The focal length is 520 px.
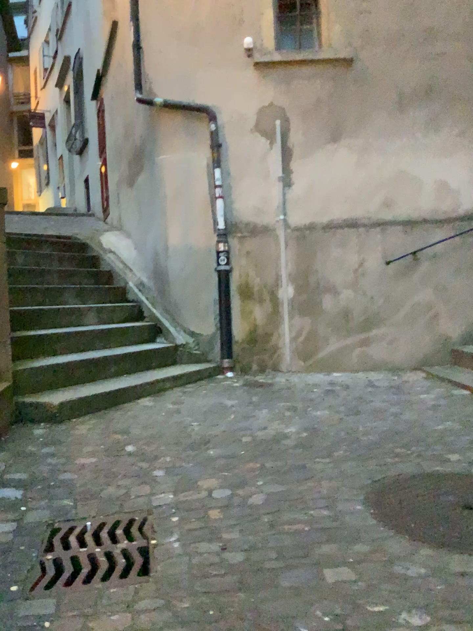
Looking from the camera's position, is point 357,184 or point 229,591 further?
point 357,184

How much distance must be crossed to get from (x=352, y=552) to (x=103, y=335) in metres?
3.09

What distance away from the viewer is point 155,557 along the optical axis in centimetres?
167

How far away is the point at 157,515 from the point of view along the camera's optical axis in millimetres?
1966

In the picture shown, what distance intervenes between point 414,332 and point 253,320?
1.43m

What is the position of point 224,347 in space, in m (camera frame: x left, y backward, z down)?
(0.10, -4.62, 0.35)

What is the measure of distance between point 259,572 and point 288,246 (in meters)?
3.47

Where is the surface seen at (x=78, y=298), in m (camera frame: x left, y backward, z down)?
(1.40, -4.64, -0.09)

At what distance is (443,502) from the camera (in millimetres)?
1930

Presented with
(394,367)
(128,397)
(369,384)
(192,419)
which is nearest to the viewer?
(192,419)

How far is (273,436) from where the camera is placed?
2.82 metres

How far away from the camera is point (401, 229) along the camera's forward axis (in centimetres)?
470

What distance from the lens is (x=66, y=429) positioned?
2.96 m

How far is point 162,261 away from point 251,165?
1220mm

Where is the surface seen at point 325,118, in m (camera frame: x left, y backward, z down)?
(-0.84, -4.83, -1.77)

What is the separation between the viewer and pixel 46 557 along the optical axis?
1.71m

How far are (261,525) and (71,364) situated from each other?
7.45 ft

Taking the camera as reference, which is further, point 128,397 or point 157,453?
point 128,397

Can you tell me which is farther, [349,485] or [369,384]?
[369,384]

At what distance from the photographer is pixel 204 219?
188 inches

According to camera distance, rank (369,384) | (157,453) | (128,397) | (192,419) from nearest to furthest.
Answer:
(157,453)
(192,419)
(128,397)
(369,384)

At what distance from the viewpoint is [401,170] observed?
477cm

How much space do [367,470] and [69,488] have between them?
1293mm
